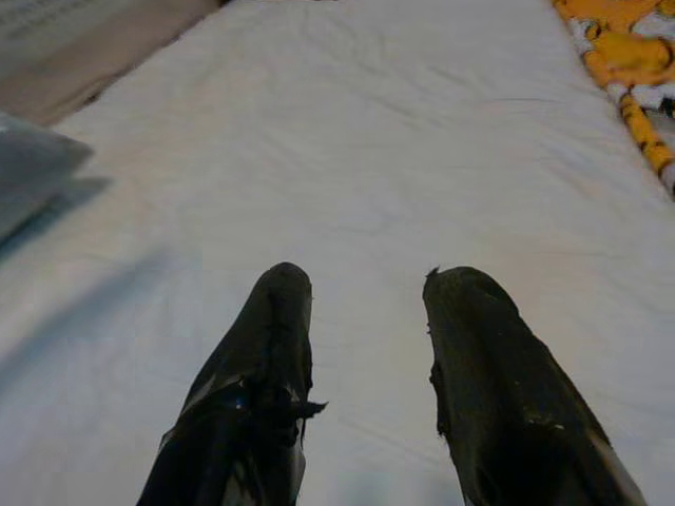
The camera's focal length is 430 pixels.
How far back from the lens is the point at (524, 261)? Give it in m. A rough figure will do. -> About 0.33m.
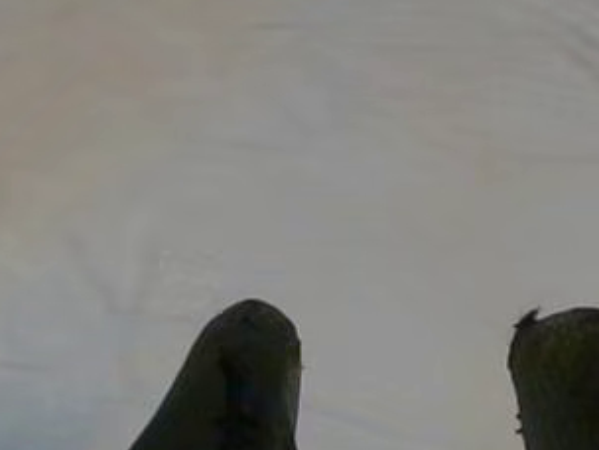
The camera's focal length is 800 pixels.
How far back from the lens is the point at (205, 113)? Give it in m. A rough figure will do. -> About 0.48m.
